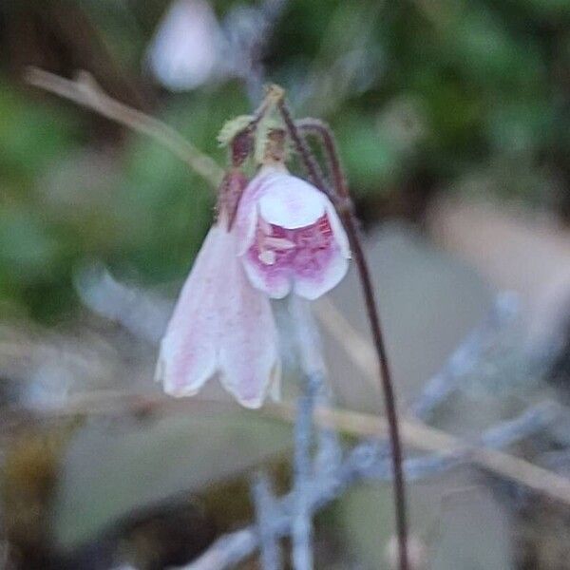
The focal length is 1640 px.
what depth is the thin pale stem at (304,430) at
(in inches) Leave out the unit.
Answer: 3.4
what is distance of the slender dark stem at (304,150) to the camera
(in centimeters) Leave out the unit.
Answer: 8.0
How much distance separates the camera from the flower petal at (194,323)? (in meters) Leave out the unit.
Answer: 0.084
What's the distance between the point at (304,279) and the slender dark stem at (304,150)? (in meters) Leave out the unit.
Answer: 0.006
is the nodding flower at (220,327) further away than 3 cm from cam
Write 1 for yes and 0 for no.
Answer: 1
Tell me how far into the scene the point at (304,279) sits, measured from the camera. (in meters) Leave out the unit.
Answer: 0.080
